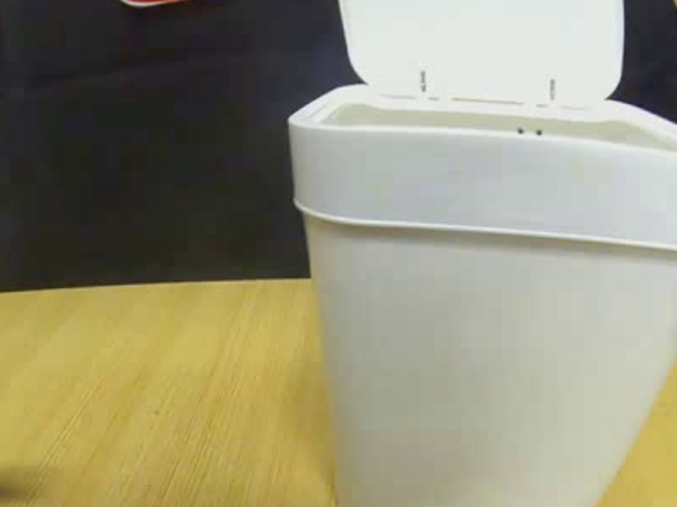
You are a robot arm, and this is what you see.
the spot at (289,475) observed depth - 347 mm
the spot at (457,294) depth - 218 mm
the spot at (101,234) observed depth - 602 mm
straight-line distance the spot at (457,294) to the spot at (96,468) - 316 mm
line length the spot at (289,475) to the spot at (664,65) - 509 mm
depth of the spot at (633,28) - 395 mm
